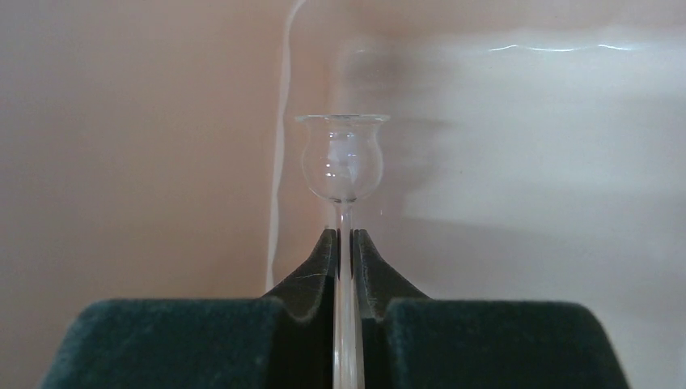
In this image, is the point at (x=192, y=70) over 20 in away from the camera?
No
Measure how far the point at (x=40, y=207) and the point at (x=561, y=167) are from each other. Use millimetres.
That's roughly 318 mm.
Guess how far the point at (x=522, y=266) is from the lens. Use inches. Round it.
The point at (x=522, y=266) sits about 6 in away.
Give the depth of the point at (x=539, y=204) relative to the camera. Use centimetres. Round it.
The depth is 15 cm.
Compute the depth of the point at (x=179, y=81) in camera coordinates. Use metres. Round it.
Close to 0.20 m.
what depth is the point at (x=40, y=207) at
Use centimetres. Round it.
It's 24 cm away.
